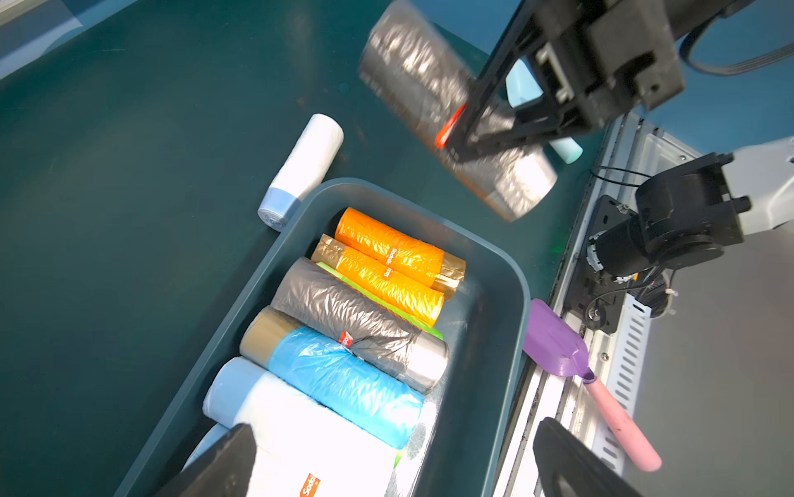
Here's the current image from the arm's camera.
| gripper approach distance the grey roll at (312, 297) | 129 millimeters. |
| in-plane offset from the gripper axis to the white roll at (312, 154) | 96 millimeters to the left, 50 millimeters up. |
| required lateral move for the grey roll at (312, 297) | Left. |
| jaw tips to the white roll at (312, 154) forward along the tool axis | 296 millimeters. |
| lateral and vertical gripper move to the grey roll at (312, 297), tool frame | 64 millimeters to the left, 34 millimeters down. |
